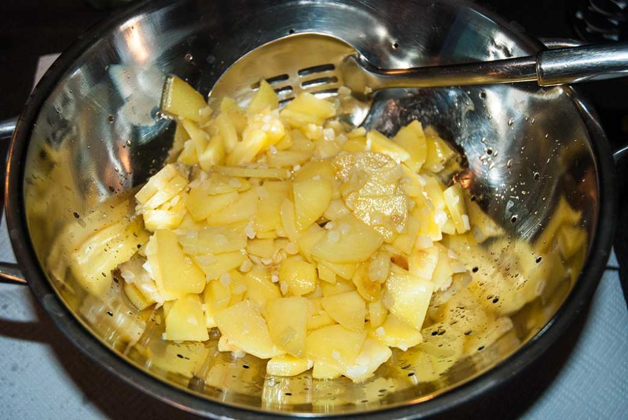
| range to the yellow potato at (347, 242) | 17.9 in |
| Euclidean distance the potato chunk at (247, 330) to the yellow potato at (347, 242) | 2.7 in |
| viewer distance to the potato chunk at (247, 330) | 17.2 in |
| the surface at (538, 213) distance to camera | 18.3 in |
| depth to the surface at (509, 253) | 18.7 in |
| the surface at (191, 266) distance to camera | 17.9 in |
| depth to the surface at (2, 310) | 19.3 in |
